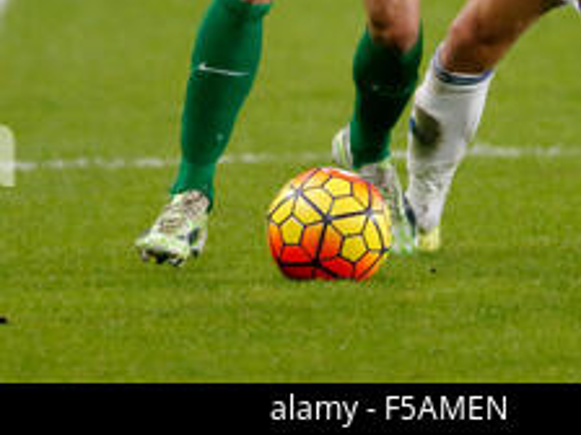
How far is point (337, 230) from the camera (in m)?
10.77
